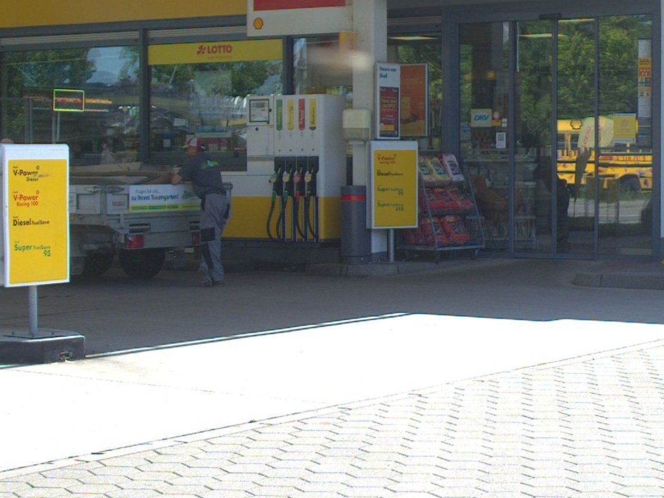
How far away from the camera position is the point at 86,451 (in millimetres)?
10442

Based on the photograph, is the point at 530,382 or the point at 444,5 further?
the point at 444,5

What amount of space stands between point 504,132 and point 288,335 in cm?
1294

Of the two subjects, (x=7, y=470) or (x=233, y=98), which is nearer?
(x=7, y=470)

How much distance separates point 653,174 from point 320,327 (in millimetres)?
7373

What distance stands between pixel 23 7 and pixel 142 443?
18.3m

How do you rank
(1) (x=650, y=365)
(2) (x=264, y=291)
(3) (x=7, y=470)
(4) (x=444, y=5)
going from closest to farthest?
(3) (x=7, y=470) → (1) (x=650, y=365) → (2) (x=264, y=291) → (4) (x=444, y=5)

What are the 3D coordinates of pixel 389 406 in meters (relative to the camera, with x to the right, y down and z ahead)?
(0.34, 0.92, 11.90)

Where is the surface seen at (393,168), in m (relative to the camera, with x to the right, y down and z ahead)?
(0.70, -0.91, 22.88)

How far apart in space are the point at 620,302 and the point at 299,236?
5804mm

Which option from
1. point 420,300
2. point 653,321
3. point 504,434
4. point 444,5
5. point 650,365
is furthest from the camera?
point 444,5

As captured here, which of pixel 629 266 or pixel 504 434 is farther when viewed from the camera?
pixel 629 266

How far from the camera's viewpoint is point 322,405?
12.1 meters

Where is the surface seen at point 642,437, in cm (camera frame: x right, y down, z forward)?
(164, 99, 1061)

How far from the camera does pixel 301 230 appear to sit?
77.8ft

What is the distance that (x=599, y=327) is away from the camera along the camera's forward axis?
54.6ft

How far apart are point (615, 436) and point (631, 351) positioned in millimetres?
4147

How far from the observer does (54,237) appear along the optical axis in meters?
14.4

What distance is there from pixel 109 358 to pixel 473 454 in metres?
4.84

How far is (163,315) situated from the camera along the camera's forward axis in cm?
1772

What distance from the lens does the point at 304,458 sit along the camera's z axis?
10.1m

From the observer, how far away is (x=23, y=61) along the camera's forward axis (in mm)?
28680

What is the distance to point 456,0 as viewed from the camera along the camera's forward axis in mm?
23909
